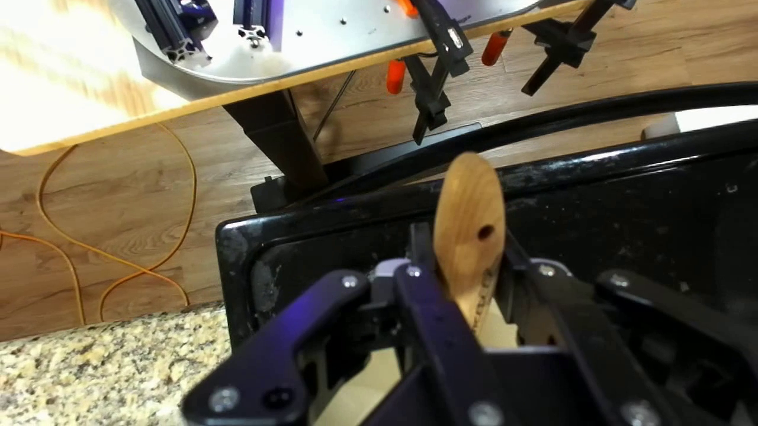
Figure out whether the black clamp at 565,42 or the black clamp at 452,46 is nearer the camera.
black clamp at 452,46
